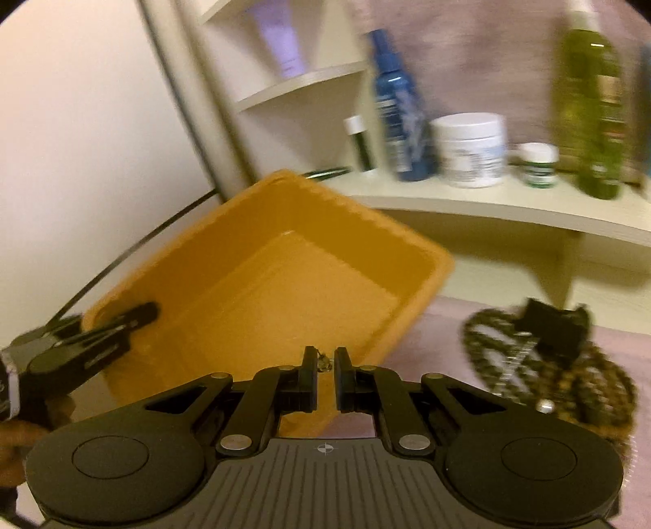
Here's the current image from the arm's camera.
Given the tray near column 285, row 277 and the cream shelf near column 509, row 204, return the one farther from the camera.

the tray

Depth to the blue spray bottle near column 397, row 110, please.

0.240 m

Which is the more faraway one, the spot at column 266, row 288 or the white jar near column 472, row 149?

the spot at column 266, row 288

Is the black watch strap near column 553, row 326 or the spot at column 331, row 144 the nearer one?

the black watch strap near column 553, row 326

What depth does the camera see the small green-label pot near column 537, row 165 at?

0.192 m

